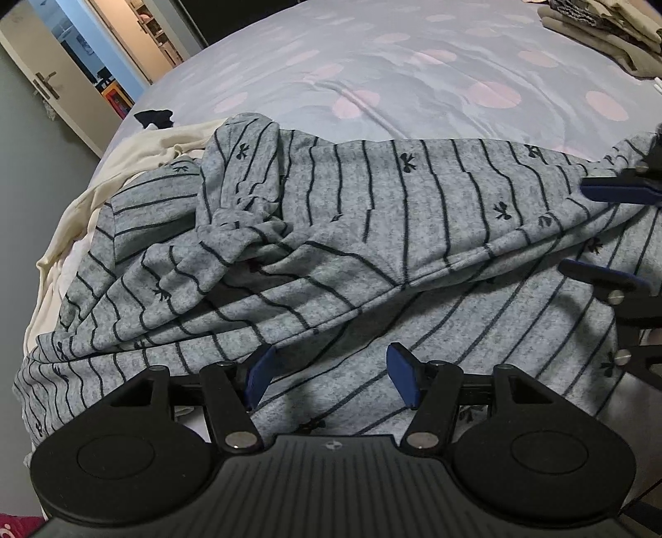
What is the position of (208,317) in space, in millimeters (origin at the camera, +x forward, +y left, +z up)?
(178, 77, -26)

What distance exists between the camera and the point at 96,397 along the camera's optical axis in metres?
0.168

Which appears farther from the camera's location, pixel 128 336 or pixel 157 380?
pixel 128 336

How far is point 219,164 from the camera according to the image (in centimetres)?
27.1

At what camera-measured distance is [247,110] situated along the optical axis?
45.4 centimetres

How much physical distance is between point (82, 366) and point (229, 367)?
191 mm

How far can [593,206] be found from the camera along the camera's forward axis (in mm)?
157

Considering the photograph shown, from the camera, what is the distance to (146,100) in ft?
3.091

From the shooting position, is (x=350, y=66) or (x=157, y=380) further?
(x=350, y=66)

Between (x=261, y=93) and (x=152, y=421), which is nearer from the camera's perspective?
(x=152, y=421)

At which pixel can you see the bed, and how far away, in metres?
[414, 62], 0.383 metres

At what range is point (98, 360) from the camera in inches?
7.03

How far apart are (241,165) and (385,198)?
5.56 inches

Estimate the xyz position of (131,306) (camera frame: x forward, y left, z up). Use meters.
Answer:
(0.192, 0.149, -0.023)

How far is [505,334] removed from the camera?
174 mm

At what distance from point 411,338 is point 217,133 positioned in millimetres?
277

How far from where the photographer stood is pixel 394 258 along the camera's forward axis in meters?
0.178

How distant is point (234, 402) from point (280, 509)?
0.124 ft
